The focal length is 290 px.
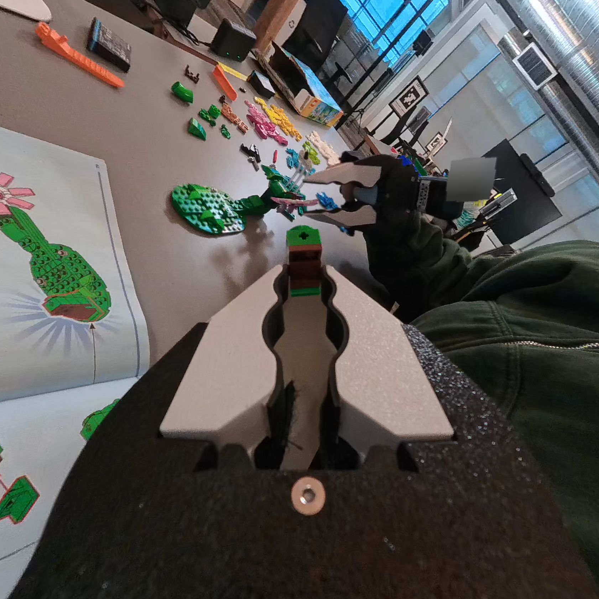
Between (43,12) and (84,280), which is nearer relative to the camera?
(84,280)

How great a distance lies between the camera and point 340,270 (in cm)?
48.1

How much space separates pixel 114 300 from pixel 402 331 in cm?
18.7

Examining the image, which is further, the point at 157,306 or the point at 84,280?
the point at 157,306

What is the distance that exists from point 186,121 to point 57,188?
0.233m

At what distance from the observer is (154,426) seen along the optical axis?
6.5cm

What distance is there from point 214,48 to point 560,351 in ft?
2.484

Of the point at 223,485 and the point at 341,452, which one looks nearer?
the point at 223,485

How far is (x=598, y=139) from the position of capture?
4.319m

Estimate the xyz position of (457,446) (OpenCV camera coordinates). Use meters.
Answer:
(0.034, 0.031, 0.061)

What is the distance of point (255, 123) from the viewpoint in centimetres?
53.6

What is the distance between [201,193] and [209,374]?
10.87 inches

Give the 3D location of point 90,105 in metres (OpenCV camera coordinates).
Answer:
(-0.201, -0.187, 0.278)

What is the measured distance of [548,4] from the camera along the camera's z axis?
364.2 centimetres

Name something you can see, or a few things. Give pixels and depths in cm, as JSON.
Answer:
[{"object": "grey table", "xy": [155, 147], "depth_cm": 31.2}, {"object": "open instruction booklet", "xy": [37, 250], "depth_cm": 18.1}, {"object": "green sleeve", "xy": [517, 361], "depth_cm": 23.5}, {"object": "green leaf-shaped model", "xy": [207, 208], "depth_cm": 30.3}, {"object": "small brown-and-green brick block", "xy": [303, 247], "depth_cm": 13.5}, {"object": "set box", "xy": [307, 91], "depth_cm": 76.2}]

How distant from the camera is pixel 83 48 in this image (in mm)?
314

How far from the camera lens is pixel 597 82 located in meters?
3.647

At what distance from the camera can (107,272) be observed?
203 mm
